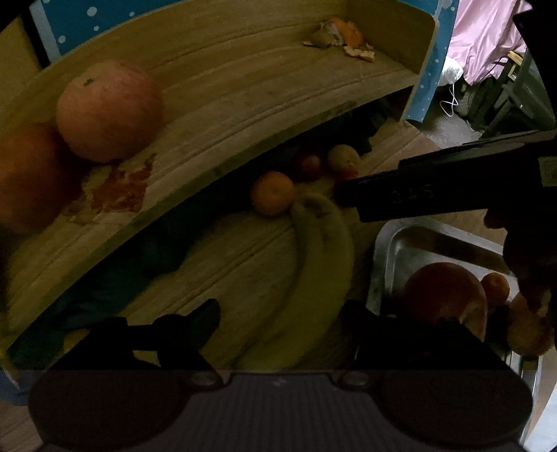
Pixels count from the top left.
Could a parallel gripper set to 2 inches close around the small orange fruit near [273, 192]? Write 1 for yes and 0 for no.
1
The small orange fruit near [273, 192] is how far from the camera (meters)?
0.177 meters
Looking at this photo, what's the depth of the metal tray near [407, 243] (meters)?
0.185 meters
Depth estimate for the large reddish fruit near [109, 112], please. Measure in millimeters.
98 millimeters
